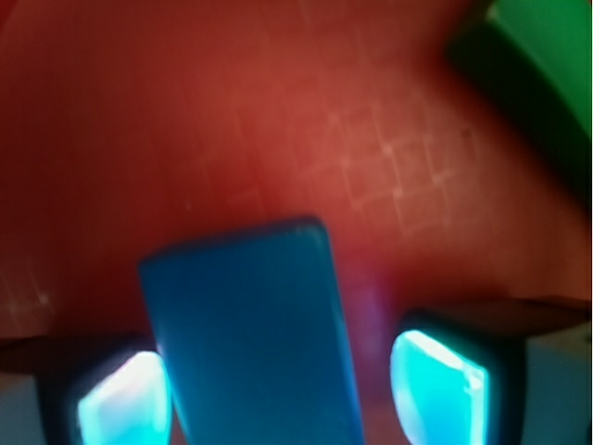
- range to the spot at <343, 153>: 0.068 m
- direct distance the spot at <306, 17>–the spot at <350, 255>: 0.053 m
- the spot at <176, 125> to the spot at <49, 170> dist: 0.033 m
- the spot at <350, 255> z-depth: 0.067 m
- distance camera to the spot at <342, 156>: 0.069 m
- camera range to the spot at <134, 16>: 0.065 m
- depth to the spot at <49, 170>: 0.069 m
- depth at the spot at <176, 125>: 0.068 m
